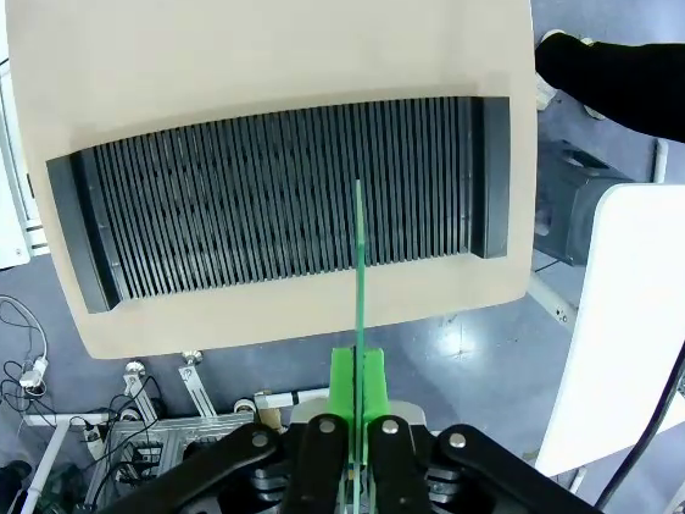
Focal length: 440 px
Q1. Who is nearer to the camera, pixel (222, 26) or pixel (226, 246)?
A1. pixel (222, 26)

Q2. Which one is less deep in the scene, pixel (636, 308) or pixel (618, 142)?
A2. pixel (636, 308)

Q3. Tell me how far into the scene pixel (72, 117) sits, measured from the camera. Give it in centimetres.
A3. 39.7 cm

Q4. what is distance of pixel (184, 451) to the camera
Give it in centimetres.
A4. 145.9 cm

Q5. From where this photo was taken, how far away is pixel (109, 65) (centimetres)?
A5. 38.3 cm

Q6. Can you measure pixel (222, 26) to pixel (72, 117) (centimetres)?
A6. 19.2 cm

